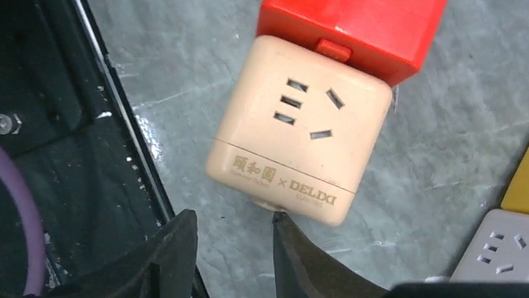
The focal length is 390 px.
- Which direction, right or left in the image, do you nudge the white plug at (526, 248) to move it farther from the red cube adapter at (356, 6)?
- Right
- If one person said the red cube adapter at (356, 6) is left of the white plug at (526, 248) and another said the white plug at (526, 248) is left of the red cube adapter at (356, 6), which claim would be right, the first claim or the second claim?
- The first claim
